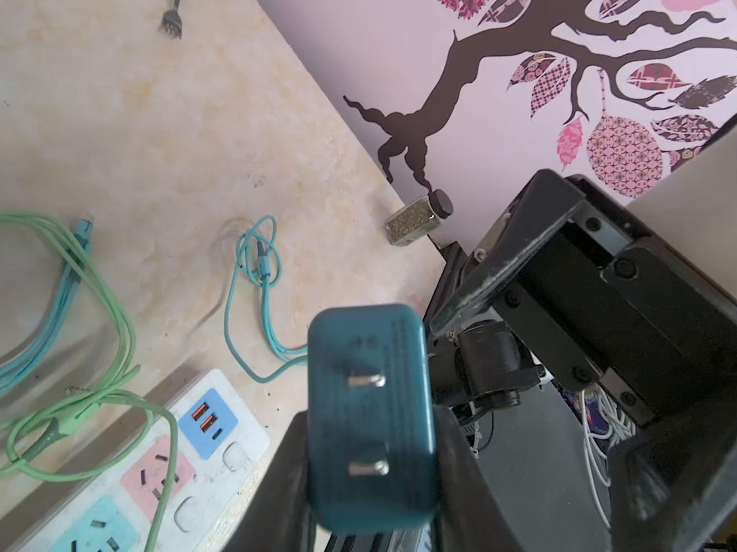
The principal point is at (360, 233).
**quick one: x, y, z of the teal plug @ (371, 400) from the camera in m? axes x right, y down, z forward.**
(0.001, 0.036, 0.079)

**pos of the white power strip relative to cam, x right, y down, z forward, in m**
(-0.158, 0.168, 0.214)

